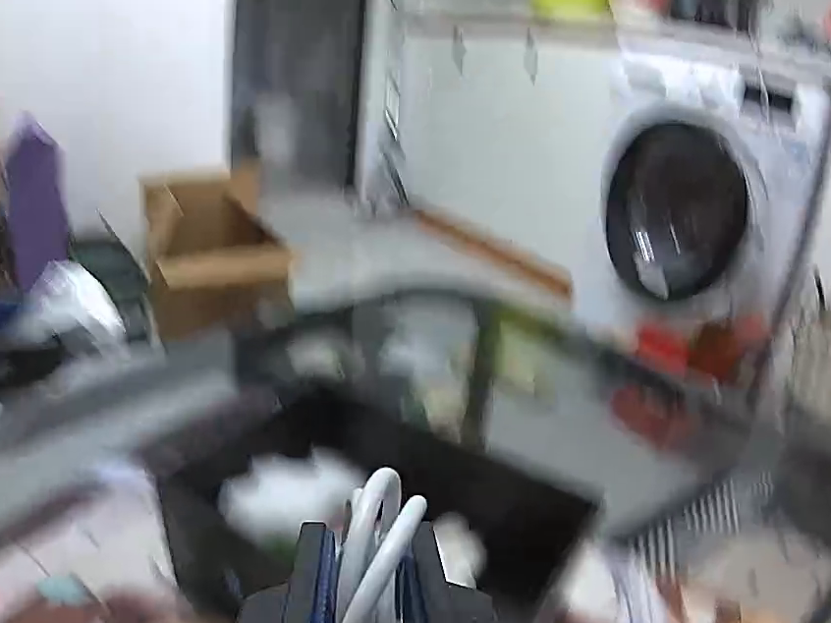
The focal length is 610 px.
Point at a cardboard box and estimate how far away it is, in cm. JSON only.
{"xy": [217, 260], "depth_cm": 130.8}
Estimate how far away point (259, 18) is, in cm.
201.0
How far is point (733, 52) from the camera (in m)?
1.033
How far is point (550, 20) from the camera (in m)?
1.532
